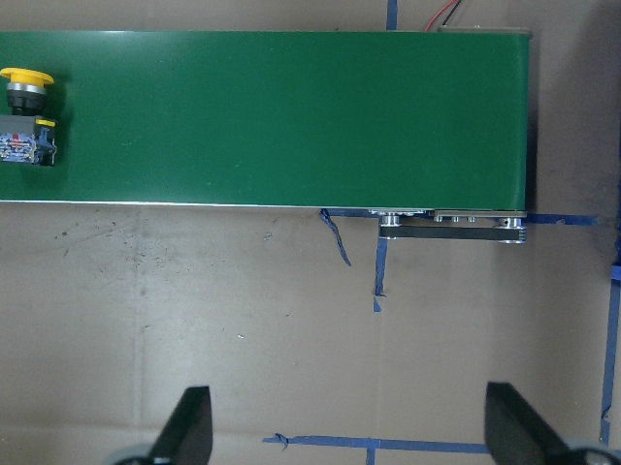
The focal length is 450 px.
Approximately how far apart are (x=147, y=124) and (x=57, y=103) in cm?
8.2

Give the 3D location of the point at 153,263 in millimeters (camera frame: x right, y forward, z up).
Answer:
(-164, 467, -33)

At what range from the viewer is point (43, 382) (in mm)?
477

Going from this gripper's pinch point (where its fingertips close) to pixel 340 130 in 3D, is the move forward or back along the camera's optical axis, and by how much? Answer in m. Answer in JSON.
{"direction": "forward", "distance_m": 0.225}

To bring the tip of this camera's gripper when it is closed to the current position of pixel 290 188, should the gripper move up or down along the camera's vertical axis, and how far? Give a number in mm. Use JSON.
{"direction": "up", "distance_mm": 96}

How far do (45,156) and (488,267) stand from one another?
0.426 meters

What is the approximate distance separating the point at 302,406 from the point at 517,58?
0.387m

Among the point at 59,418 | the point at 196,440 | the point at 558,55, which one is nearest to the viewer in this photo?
the point at 196,440

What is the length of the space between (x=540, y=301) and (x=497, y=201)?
0.472 ft

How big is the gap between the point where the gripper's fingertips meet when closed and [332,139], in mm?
264

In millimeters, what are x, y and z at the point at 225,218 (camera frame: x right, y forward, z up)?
(-89, 463, 15)

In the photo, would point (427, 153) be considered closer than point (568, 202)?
Yes

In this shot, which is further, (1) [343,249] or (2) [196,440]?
(1) [343,249]

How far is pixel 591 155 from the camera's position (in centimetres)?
44.9

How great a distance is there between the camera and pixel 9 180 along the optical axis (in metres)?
0.396

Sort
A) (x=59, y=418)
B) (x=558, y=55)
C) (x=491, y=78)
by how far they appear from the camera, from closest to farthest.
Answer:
(x=491, y=78) < (x=558, y=55) < (x=59, y=418)

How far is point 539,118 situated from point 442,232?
0.551 ft

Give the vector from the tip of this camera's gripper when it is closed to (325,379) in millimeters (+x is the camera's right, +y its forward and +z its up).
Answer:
(2, 307, -95)

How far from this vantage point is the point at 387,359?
46.5 centimetres

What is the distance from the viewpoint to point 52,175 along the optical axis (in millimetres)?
394

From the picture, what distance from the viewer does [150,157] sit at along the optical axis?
0.391m

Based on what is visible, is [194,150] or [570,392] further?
[570,392]

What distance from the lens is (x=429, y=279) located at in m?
0.460

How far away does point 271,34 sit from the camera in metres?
0.383

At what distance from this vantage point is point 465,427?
46.5cm

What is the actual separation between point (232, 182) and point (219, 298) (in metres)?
0.140

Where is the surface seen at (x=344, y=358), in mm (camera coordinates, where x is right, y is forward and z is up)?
(33, 466, -131)
